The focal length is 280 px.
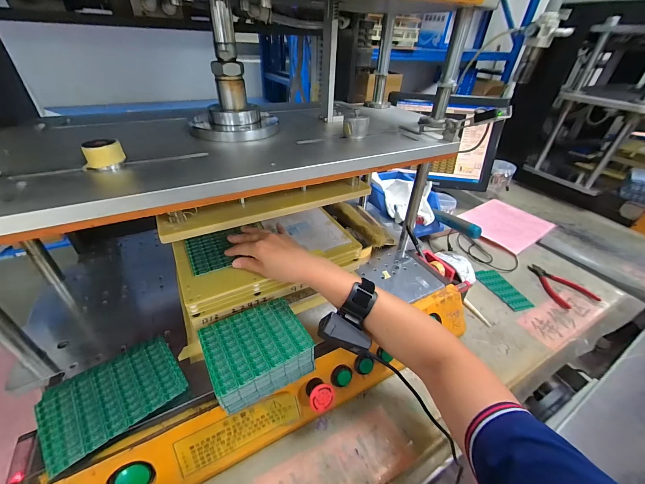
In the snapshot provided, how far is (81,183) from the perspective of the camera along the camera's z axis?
29.2 centimetres

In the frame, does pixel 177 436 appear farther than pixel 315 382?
No

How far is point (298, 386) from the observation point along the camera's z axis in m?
0.403

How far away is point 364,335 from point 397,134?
12.64 inches

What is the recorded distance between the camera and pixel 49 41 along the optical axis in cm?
126.5

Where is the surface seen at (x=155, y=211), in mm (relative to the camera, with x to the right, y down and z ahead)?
(-168, -31, 280)

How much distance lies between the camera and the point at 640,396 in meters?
0.586

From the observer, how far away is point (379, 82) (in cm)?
61.0

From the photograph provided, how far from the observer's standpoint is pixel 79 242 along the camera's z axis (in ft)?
1.842

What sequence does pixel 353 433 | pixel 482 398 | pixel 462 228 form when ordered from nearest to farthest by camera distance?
pixel 482 398 → pixel 353 433 → pixel 462 228

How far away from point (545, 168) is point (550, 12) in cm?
91.5

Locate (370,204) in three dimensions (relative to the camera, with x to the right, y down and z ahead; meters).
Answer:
(0.140, -0.109, 0.817)

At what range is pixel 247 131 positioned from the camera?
423 mm

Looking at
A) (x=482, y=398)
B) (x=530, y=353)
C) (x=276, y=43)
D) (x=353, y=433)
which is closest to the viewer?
(x=482, y=398)

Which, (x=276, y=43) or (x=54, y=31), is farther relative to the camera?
(x=276, y=43)

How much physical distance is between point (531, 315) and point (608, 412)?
0.221 metres

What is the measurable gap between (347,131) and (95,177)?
321 millimetres

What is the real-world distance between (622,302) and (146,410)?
973 mm

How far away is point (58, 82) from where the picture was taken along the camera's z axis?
1.361 meters

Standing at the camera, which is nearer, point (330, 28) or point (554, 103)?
point (330, 28)

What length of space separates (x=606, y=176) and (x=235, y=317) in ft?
4.744

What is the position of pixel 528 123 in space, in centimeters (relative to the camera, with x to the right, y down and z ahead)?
(83.4, -47.9, 113.2)

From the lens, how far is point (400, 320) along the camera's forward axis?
0.366m
